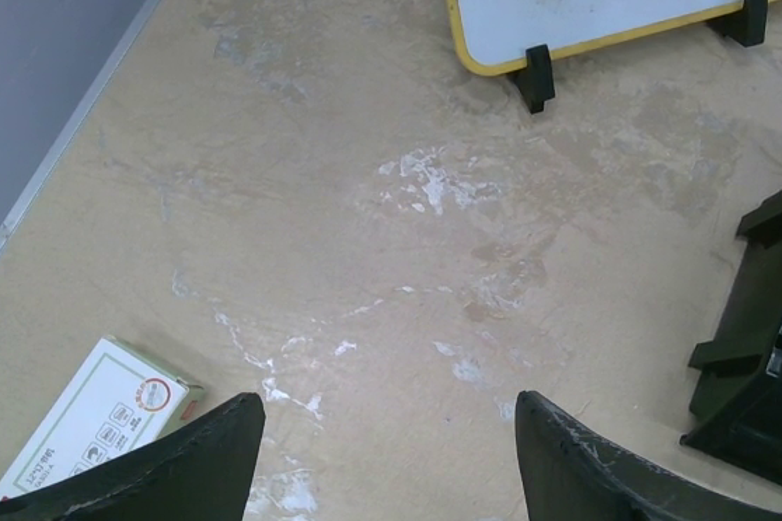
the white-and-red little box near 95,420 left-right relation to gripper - Left
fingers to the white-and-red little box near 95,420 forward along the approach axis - 6.7 centimeters
